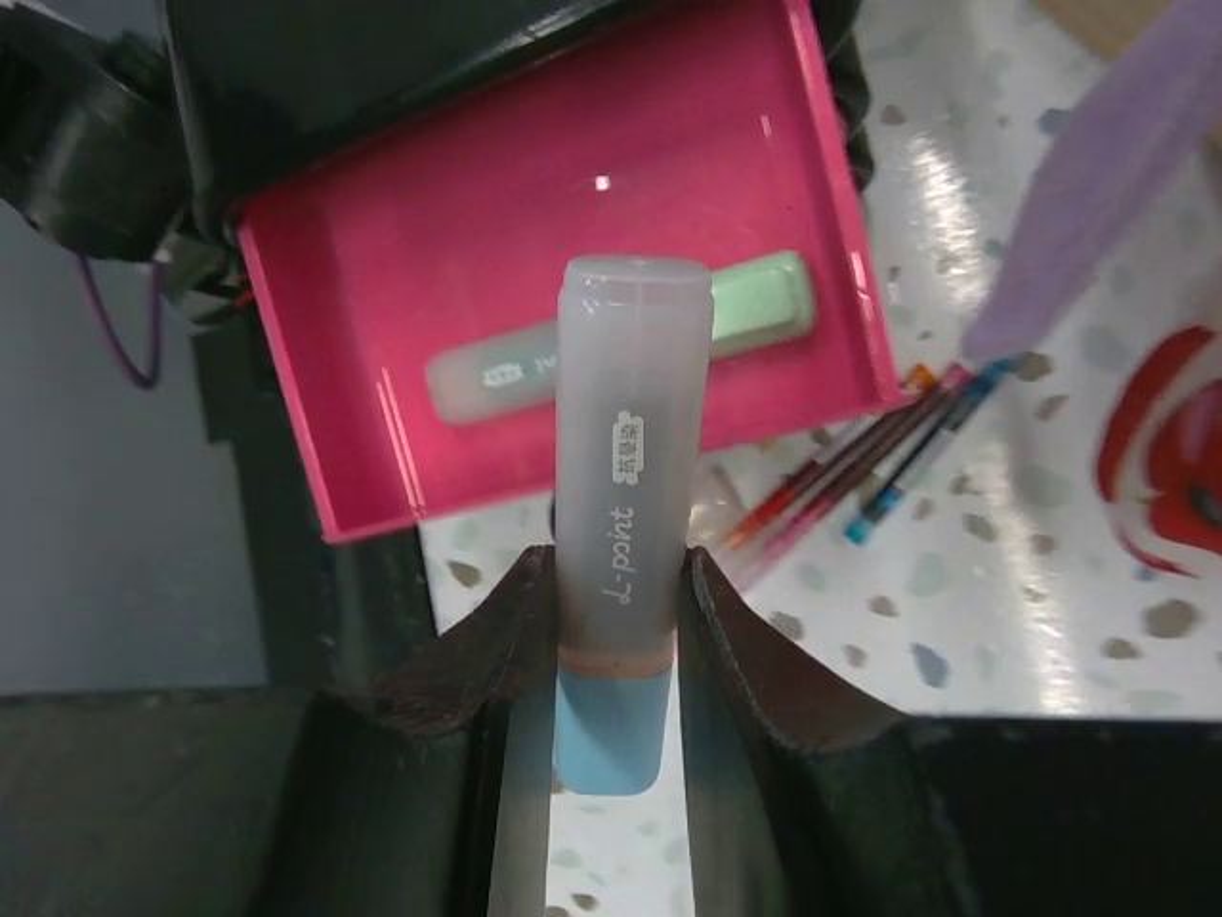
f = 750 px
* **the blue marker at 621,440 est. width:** 2 cm
